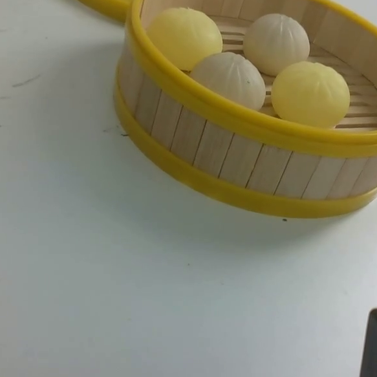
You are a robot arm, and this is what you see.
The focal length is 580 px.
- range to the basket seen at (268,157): 0.350 metres
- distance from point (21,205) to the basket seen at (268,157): 0.145 metres
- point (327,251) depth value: 0.363 metres
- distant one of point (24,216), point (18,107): point (18,107)
